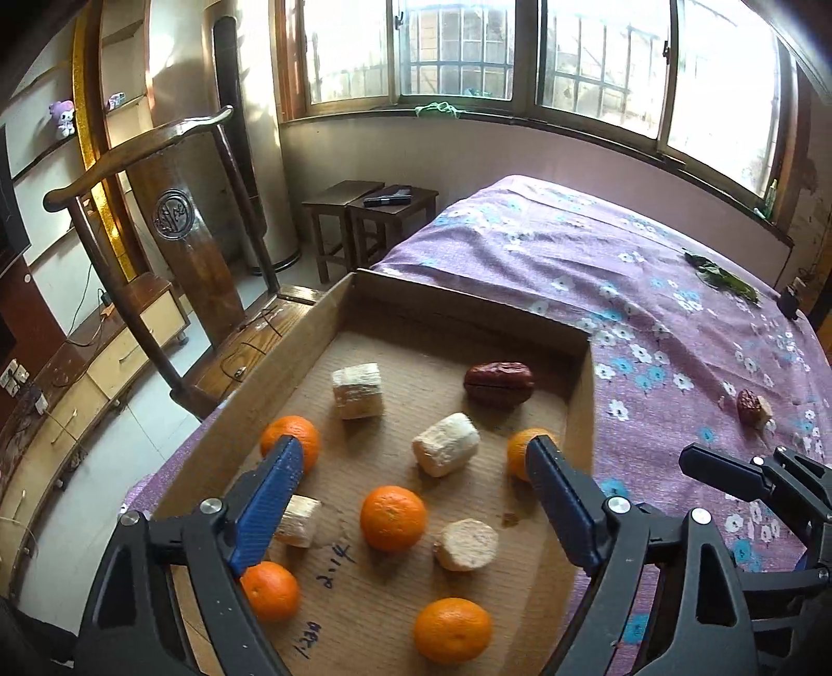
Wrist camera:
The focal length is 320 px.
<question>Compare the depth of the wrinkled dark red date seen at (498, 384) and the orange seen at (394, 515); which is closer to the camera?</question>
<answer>It looks like the orange is nearer.</answer>
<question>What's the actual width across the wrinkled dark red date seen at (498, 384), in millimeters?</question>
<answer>31 millimeters</answer>
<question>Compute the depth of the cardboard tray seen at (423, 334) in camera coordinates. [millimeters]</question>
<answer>262 millimeters, roughly.</answer>
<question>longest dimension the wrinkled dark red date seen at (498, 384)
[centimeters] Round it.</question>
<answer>It measures roughly 5 centimeters.</answer>
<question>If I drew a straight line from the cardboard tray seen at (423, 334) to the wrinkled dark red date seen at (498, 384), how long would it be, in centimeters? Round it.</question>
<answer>roughly 8 centimeters</answer>
